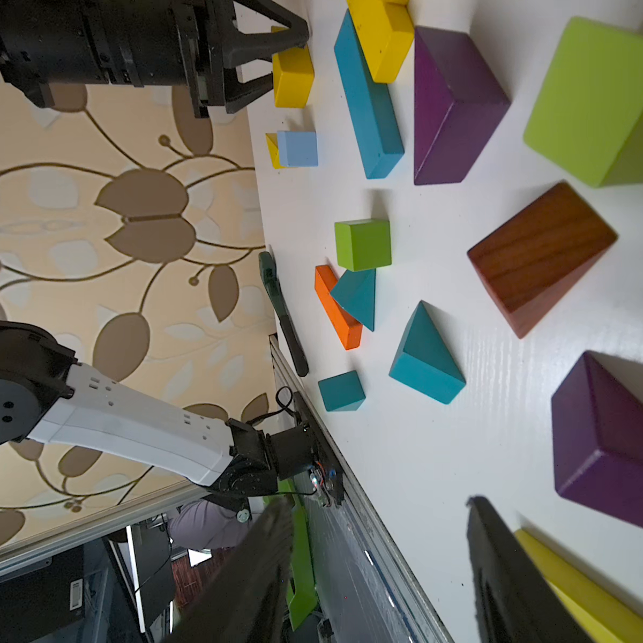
The distance from the fingertips to the teal block seen at (352, 291) is 0.197 m.
